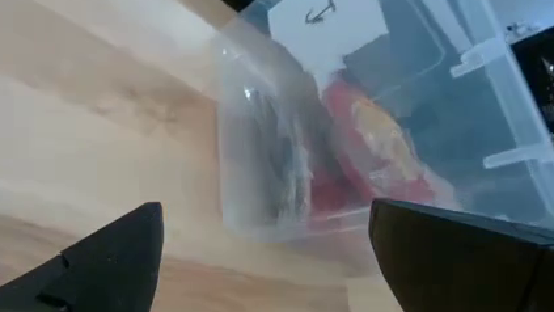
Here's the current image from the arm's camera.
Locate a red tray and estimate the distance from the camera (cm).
Not in the image.
What depth does the camera see the bin at (394, 104) at?
19.5 centimeters.
Given 40 centimeters, is point (97, 28) nearer the camera than that?
Yes.
